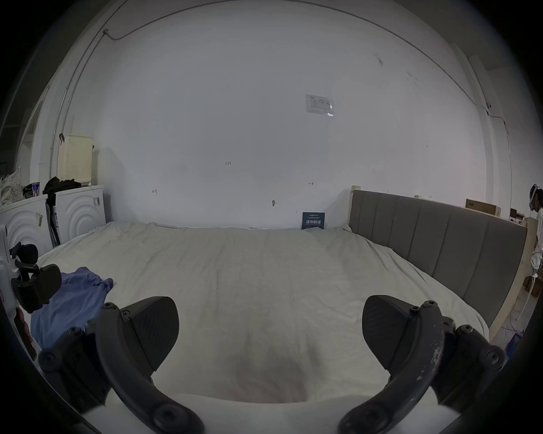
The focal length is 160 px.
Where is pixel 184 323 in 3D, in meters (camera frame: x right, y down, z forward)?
(-0.210, 0.256, 0.308)

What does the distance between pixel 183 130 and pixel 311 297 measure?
4.464 ft

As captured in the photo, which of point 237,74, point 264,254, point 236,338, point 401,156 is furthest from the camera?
point 401,156

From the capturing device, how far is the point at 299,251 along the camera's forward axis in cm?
76.5

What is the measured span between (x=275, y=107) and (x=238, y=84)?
0.367 metres

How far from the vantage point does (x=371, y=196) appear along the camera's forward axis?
0.883 meters

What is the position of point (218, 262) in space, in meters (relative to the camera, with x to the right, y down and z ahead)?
(-0.213, 0.181, 0.626)

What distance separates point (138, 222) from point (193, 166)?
0.659 m

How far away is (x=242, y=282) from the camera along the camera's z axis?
19.86 inches

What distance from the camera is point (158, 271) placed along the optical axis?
0.490 metres

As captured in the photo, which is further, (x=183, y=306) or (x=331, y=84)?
(x=331, y=84)

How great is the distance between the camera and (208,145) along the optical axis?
43.08 inches

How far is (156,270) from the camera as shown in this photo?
1.626ft

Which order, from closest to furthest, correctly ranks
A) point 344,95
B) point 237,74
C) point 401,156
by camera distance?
point 237,74
point 344,95
point 401,156

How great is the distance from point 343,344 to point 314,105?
4.605 ft

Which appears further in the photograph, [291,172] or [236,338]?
[291,172]

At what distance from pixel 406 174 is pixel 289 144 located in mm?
1174

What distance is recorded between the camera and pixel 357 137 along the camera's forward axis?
112.6 cm

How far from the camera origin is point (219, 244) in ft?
2.649

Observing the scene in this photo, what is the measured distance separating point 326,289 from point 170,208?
48.97 inches

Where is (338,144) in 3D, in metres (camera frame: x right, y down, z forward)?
(0.518, -0.565, 1.135)

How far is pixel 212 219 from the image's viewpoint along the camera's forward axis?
120.3 cm

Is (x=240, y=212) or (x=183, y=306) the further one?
(x=240, y=212)
